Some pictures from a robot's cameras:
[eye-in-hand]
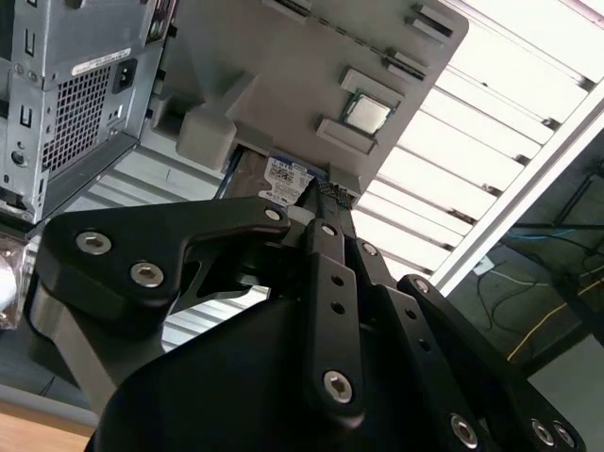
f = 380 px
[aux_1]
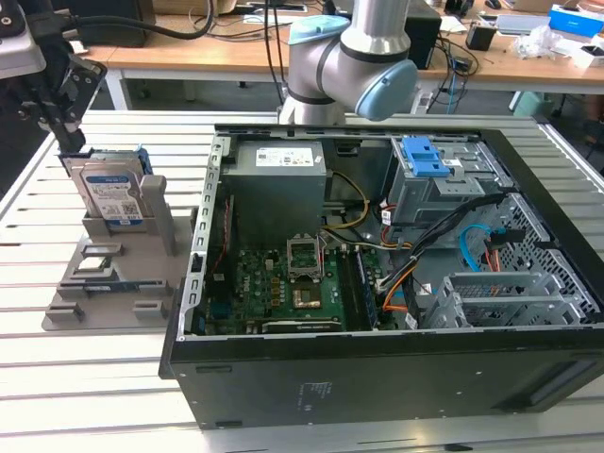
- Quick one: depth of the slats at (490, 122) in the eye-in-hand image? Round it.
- 35 centimetres.
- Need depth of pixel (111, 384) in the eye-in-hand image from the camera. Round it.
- 6 centimetres.
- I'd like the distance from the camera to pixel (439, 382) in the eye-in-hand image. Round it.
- 7 centimetres.
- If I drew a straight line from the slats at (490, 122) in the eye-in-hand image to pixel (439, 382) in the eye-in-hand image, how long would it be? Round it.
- 34 centimetres.
